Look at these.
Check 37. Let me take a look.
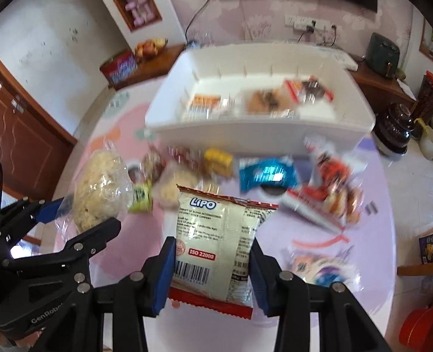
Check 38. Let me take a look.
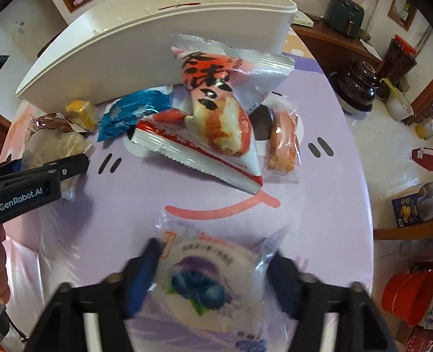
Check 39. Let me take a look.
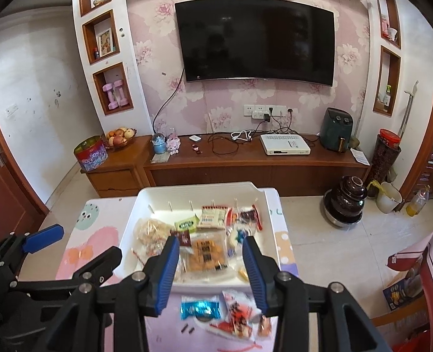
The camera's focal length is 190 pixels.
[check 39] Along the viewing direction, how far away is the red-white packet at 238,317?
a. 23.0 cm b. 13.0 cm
a.
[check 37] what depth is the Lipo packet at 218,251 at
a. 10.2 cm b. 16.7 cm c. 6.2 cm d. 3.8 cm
a.
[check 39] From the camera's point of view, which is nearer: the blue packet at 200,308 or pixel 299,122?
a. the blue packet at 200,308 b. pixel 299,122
a.
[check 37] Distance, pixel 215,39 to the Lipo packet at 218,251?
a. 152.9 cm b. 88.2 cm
a.
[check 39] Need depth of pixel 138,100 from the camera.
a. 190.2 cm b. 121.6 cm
b.
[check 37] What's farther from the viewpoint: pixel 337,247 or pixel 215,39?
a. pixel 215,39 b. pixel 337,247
a.
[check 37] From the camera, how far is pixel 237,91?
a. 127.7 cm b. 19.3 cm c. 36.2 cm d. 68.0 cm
c.
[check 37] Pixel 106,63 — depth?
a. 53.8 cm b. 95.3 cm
b.
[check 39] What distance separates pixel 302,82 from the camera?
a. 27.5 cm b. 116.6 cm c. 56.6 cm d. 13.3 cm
b.
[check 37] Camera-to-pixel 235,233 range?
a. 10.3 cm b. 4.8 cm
a.
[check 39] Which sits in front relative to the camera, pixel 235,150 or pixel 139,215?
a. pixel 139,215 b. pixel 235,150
a.
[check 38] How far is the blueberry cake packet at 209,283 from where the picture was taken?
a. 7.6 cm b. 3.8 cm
a.
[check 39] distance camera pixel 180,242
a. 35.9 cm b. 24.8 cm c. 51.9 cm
a.
